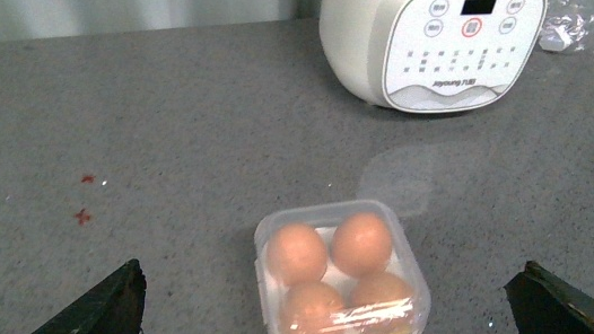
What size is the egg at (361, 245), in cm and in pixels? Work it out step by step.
Real size ≈ 4.3 cm
Edge pixels: (361, 212), (361, 275)
Apparent size = 275 − 212 = 63 px
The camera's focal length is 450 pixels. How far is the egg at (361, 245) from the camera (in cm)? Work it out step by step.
Distance from the camera = focal length × real size ÷ apparent size = 450 × 4.3 ÷ 63 = 30.7 cm
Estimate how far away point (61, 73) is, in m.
0.550
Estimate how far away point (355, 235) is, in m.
0.302
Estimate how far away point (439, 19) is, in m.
0.402
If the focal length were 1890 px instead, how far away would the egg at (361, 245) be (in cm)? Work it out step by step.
Distance from the camera = focal length × real size ÷ apparent size = 1890 × 4.3 ÷ 63 = 129.0 cm
